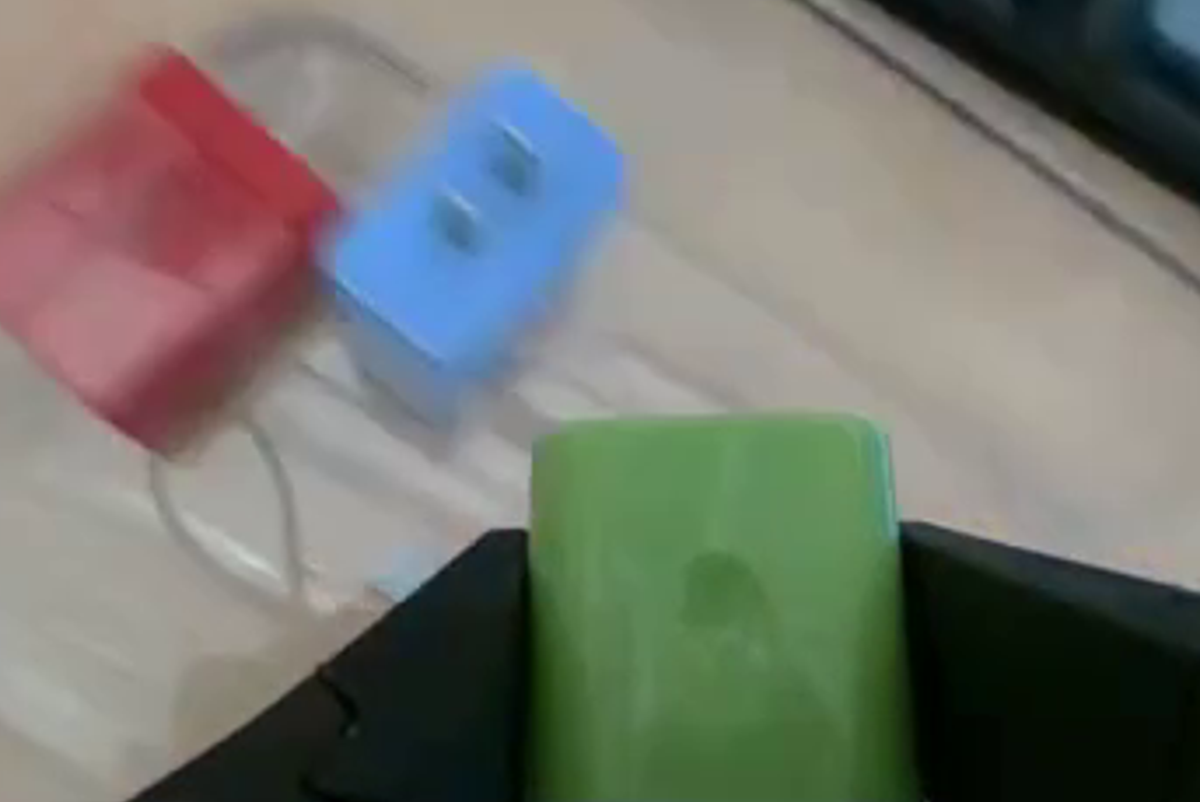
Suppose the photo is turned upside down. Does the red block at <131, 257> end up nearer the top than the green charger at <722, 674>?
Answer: no
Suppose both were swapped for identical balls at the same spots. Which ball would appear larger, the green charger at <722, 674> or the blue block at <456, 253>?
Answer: the green charger
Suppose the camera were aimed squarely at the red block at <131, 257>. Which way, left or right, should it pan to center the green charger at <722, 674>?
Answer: right
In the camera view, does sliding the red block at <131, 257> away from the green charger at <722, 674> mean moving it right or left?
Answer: left
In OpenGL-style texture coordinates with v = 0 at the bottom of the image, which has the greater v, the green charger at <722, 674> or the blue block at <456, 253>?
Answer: the blue block
